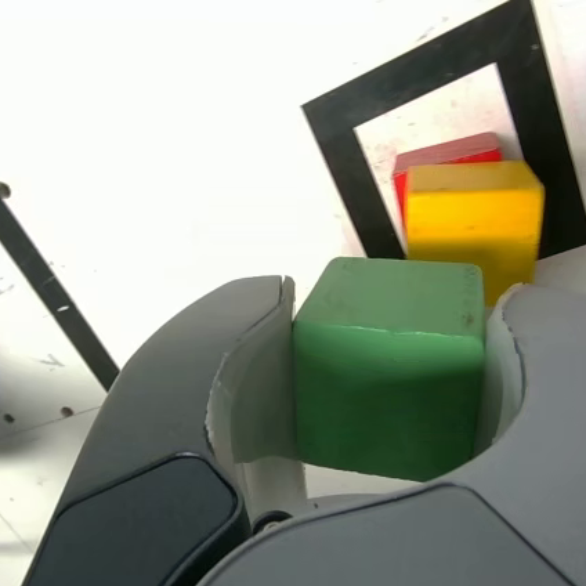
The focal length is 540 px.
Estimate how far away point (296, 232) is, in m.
0.267
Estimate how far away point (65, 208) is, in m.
0.288
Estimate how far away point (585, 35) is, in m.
0.204
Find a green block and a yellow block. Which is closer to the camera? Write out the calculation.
Green block: at (387, 331), depth ≈ 10.5 cm
Yellow block: at (470, 213), depth ≈ 16.5 cm
Depths: 10.5 < 16.5
Closer: green block
